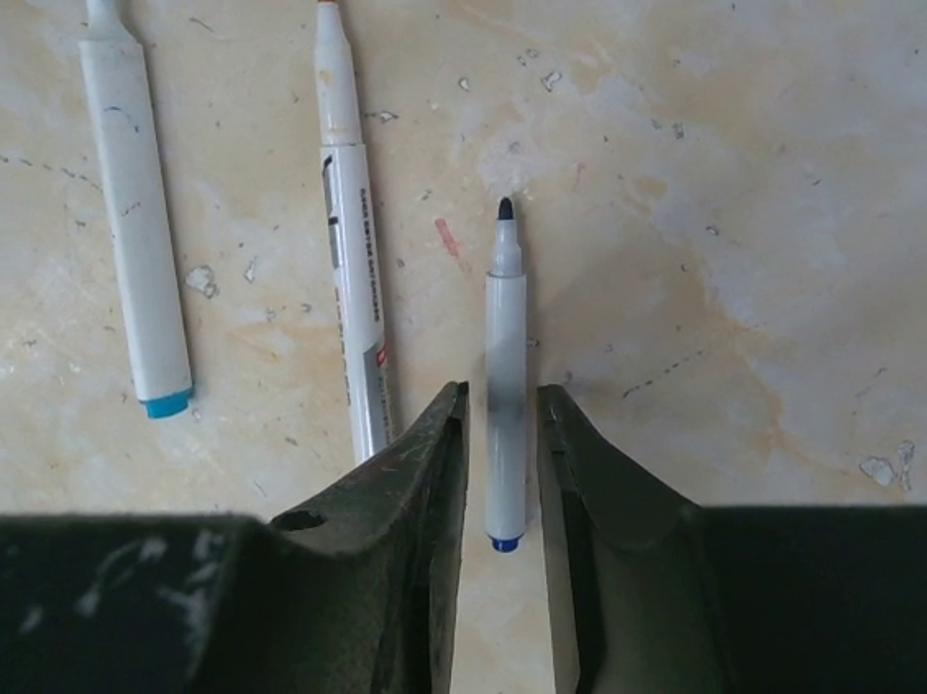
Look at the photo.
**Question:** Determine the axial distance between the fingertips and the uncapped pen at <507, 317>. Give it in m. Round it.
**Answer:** Estimated 0.01 meters.

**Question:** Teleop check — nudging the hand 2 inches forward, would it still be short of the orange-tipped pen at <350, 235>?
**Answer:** No

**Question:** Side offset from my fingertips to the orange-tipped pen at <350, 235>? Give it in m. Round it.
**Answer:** My estimate is 0.03 meters left.

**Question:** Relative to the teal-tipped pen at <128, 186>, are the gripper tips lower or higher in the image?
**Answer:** In the image, the gripper tips appear lower than the teal-tipped pen at <128, 186>.

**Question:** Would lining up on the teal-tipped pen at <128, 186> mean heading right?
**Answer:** No

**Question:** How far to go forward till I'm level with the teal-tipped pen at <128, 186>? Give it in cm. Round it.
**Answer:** Looks like 4 centimeters.

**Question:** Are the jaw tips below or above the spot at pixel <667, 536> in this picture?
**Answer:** The jaw tips appear above the spot at pixel <667, 536> in the picture.

